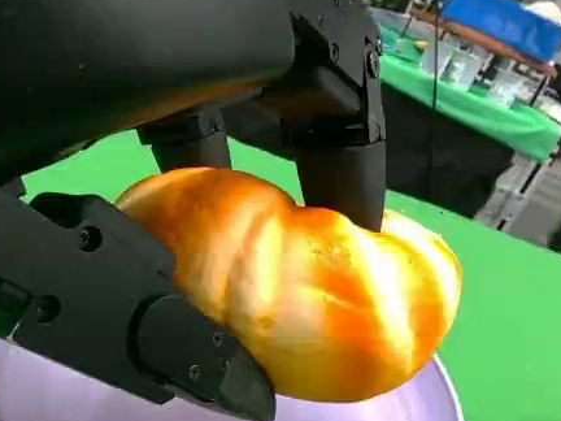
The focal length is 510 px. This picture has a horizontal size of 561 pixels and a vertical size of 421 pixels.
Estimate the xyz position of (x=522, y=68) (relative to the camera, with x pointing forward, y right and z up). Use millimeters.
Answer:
(1017, 494, 292)

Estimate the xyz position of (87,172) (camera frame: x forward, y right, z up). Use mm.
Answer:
(357, -132, 26)

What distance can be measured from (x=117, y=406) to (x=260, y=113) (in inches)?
29.99

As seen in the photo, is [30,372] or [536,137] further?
[536,137]

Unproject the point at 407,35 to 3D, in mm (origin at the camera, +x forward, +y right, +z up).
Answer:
(1266, 317, 439)

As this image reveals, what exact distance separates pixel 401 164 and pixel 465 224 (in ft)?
1.441

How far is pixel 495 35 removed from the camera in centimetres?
96.3

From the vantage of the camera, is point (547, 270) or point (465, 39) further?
point (465, 39)

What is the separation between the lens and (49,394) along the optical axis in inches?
7.16

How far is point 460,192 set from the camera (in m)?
0.986

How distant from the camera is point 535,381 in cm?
31.1

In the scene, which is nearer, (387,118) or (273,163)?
(273,163)

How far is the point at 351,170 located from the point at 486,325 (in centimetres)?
26.5

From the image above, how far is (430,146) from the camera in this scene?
0.940 meters

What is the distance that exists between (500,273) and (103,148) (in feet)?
1.154

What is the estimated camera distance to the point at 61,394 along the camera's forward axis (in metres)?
0.185

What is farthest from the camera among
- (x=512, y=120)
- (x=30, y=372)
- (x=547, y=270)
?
(x=512, y=120)

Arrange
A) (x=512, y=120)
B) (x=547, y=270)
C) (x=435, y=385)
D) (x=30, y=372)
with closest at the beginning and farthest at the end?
1. (x=30, y=372)
2. (x=435, y=385)
3. (x=547, y=270)
4. (x=512, y=120)

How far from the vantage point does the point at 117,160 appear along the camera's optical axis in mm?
390

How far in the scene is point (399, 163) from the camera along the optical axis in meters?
0.964

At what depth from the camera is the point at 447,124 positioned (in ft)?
3.033

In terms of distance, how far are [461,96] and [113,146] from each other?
0.693 m

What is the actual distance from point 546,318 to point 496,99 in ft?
2.169
